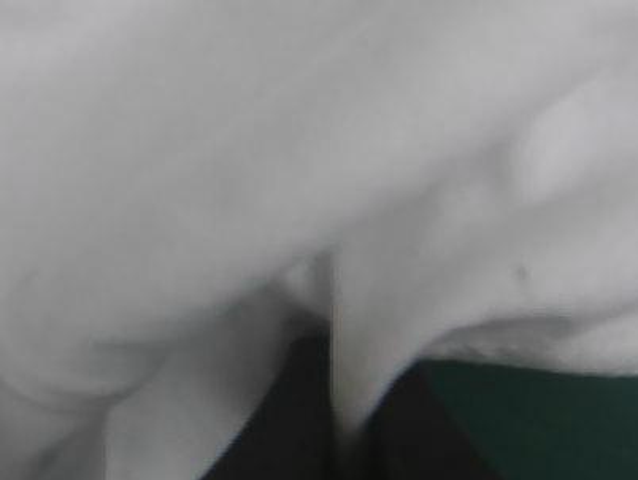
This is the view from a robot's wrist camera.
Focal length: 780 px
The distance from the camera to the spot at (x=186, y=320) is 113 mm.
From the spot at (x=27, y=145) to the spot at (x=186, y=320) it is 33 mm.
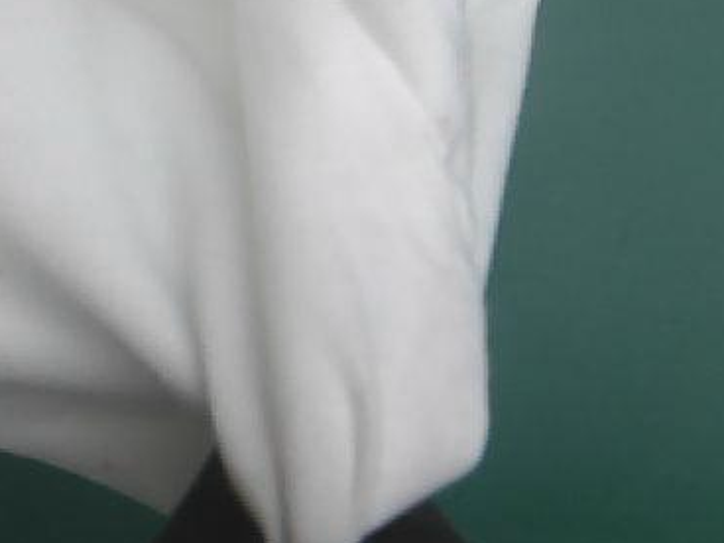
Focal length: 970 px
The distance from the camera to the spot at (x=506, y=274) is 242 mm.
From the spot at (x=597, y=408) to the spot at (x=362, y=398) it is 159 mm.
